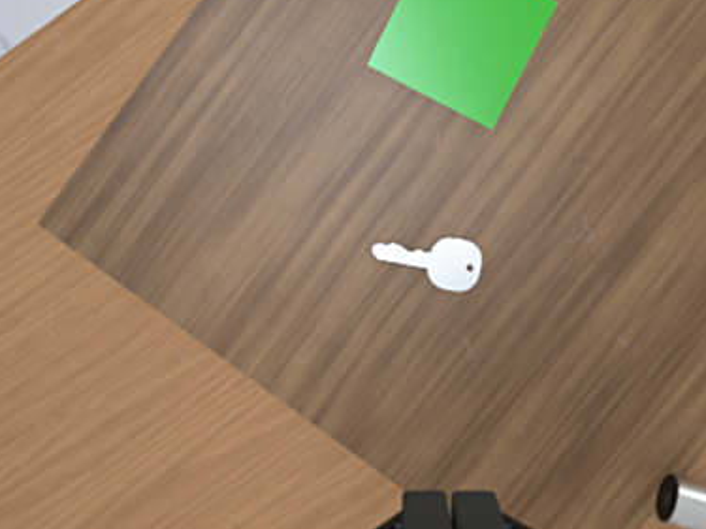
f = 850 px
### the depth at pixel (x=283, y=76), in m? Just the number.
0.410

### the depth at the tile at (x=462, y=32), in m? Just the number.
0.399

### the depth at the key at (x=439, y=262), in m? Just the number.
0.418

### the depth at pixel (x=371, y=296), in m? Just the number.
0.425

### the depth at pixel (x=353, y=432), in m? Just the number.
0.436

### the depth at pixel (x=66, y=198), in m? Just the number.
0.423

